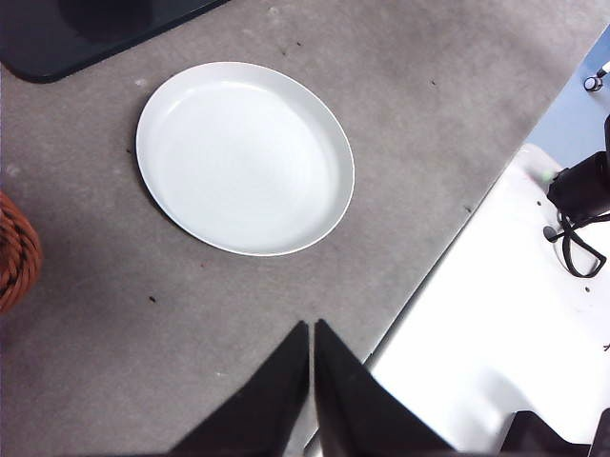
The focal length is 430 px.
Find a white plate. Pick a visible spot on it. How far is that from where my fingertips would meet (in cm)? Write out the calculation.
Where the fingertips would meet: pixel (315, 332), depth ≈ 12.3 cm
White plate: pixel (246, 162), depth ≈ 38.2 cm
Ahead = object depth − fingertip depth = 38.2 − 12.3 = 25.9 cm
Right of the fingertips ≈ -5.9 cm
Down from the fingertips ≈ -8.9 cm
Total distance = √(ahead² + right² + down²) = √(25.9² + (-5.9)² + (-8.9)²) = 28.0 cm
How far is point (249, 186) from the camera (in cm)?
37.4
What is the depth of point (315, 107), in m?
0.42
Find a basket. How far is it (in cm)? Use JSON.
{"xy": [20, 243], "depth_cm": 24.0}
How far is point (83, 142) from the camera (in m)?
0.34
